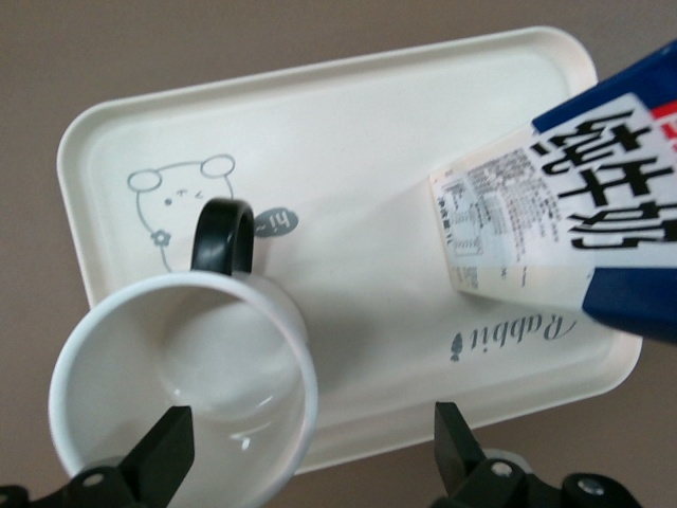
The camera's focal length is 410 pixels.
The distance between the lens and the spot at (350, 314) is 24.0cm.
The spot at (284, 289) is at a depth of 23.6cm.
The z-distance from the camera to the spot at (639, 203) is 11.5cm.
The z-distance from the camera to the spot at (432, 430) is 24.1cm.
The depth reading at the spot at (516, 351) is 25.0cm.
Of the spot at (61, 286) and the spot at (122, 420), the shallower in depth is the spot at (122, 420).
